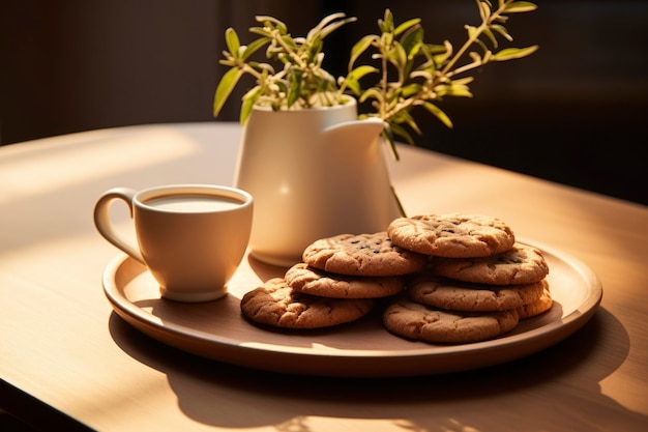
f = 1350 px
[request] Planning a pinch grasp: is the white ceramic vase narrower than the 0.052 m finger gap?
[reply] No
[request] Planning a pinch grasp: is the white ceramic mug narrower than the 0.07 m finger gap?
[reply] No
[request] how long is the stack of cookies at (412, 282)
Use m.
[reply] ~0.184 m
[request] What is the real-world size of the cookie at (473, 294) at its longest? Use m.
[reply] ~0.078 m
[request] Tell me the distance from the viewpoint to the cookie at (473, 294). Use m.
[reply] ~0.792 m
